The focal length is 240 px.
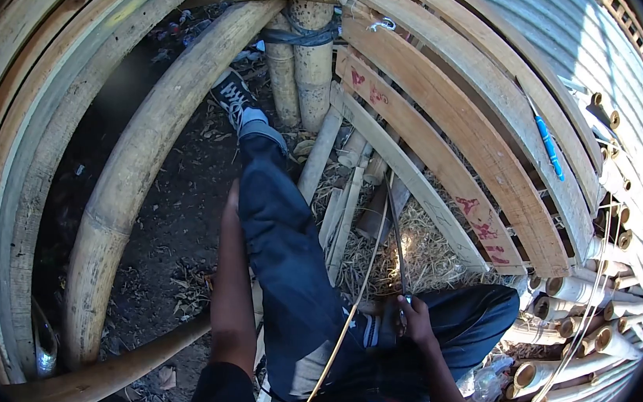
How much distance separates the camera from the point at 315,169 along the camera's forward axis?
57.0 cm

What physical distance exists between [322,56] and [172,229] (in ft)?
1.953

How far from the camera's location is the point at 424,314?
0.445 m

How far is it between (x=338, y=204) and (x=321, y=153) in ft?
0.471

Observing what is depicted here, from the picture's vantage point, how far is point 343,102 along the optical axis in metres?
0.558

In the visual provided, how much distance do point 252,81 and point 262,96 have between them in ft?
0.338

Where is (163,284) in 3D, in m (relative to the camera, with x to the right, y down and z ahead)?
(-0.446, 0.247, 0.547)

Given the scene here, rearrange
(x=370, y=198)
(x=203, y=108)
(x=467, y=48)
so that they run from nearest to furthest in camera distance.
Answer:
(x=467, y=48) < (x=370, y=198) < (x=203, y=108)

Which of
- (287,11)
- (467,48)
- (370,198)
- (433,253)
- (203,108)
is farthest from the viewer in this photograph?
(203,108)

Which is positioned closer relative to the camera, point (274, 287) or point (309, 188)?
point (274, 287)

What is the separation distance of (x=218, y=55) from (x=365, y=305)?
60.3 cm

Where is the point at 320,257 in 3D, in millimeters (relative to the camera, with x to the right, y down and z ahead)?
(-2, 95, 394)

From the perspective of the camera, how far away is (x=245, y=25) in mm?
265

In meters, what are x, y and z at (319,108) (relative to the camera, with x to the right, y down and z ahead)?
(-0.003, -0.241, 0.596)

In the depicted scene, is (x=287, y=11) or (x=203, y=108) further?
(x=203, y=108)

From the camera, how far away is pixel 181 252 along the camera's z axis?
0.583m

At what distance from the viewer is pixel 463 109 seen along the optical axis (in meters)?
0.270

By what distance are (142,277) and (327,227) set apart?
0.572 m

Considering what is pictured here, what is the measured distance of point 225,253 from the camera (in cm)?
41.1

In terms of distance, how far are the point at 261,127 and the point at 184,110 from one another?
35.7 centimetres

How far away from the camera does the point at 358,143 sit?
0.633 metres

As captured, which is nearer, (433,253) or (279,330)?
(279,330)

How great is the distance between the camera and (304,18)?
331 mm
